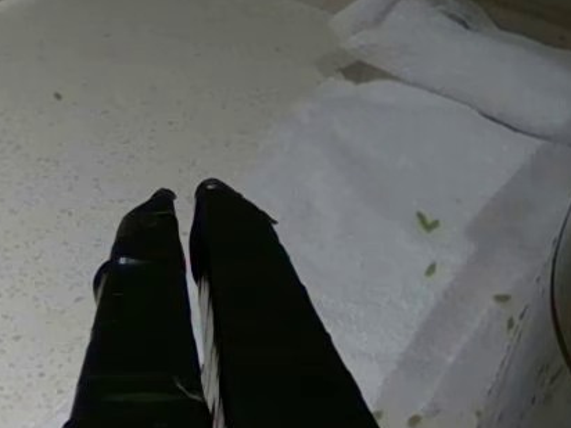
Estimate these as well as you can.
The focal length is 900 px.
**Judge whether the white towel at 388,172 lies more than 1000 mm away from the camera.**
No

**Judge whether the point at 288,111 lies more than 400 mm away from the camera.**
Yes

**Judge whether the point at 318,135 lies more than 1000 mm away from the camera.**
No

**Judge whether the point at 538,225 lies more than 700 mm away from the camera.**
No

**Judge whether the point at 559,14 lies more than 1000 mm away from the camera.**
No

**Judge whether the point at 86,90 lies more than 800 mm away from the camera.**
No

